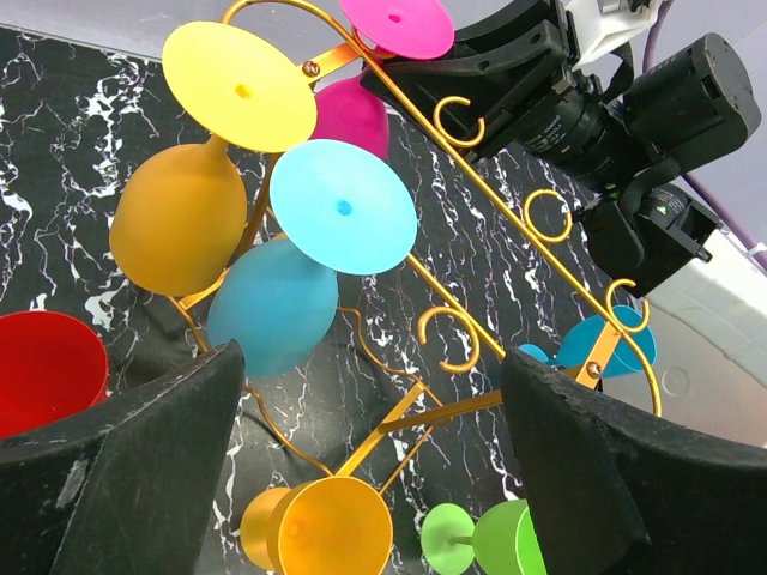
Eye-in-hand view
1. How deep is the blue cup seen at (276, 302) relative to the fingertips, in the gripper's pointing direction (mm)? Tell me briefly.
89mm in the pointing direction.
2. Is the blue cup seen at (276, 302) to your left, gripper-wise? True or false?
True.
